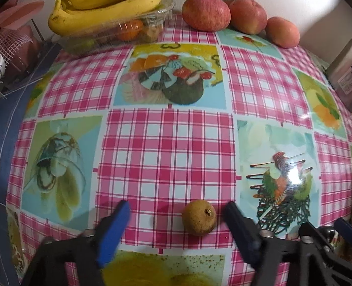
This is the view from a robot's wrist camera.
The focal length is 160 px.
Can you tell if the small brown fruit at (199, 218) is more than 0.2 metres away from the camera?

No.

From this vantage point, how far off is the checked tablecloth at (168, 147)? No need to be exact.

I'd say 0.13 metres.

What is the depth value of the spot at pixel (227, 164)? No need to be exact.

The depth is 0.13 metres.

